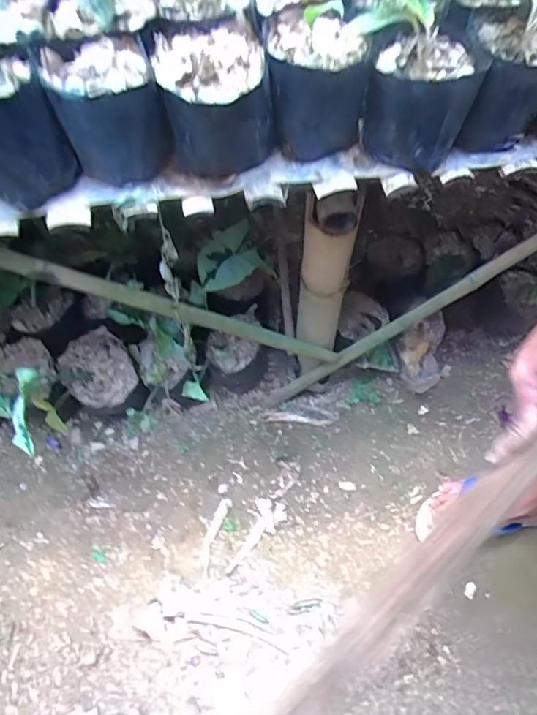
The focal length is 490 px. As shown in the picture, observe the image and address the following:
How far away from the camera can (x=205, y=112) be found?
400mm

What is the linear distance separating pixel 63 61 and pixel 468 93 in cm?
35.5

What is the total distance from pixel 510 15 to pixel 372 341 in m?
0.452

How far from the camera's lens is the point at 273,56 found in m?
0.408

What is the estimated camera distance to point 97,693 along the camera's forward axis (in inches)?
28.41

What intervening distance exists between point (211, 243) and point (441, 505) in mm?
580

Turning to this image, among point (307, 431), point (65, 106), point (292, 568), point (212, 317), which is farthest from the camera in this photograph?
point (307, 431)

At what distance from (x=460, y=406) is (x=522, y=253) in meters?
0.370

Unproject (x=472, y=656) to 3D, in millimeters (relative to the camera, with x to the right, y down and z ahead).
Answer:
(318, 467, 759)

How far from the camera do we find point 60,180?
0.456 meters

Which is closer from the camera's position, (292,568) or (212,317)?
(212,317)

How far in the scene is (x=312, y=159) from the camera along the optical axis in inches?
18.45

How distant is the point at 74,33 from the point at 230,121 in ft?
0.573

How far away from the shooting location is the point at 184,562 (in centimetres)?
81.2

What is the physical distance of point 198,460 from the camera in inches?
35.30

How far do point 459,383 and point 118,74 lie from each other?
812 mm

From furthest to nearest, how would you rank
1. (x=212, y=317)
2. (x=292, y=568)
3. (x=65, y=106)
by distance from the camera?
(x=292, y=568), (x=212, y=317), (x=65, y=106)

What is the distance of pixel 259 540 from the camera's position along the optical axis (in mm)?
826

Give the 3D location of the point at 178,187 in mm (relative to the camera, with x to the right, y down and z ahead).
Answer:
(-85, -162, 465)

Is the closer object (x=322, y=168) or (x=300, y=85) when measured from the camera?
(x=300, y=85)

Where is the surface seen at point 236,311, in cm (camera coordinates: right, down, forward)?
(-5.8, -8.5, 89.0)

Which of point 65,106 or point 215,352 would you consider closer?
point 65,106

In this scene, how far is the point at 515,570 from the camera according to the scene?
81.5 cm
